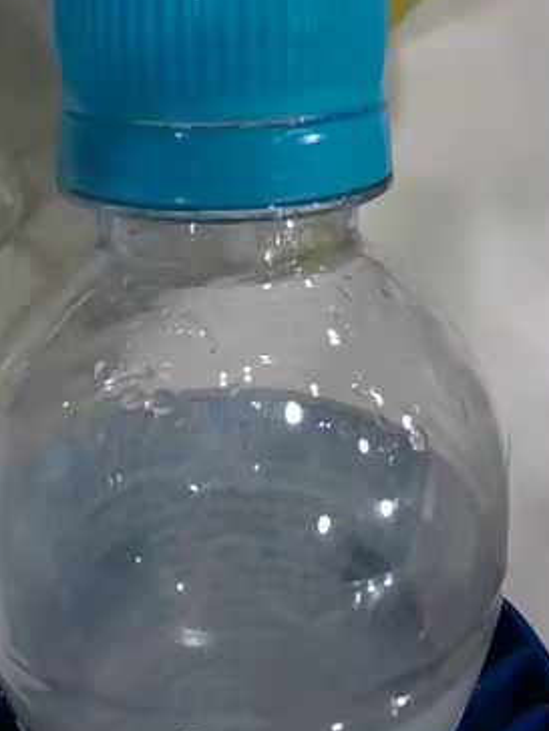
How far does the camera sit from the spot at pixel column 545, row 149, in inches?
Approximately 22.2 in
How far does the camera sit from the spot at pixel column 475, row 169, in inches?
Approximately 21.5 in
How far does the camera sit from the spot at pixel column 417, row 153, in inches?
Approximately 21.2 in
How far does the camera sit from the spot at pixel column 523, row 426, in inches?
Approximately 20.3 in
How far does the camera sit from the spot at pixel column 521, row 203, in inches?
Approximately 21.7 in
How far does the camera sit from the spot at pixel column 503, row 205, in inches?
Approximately 21.5 in
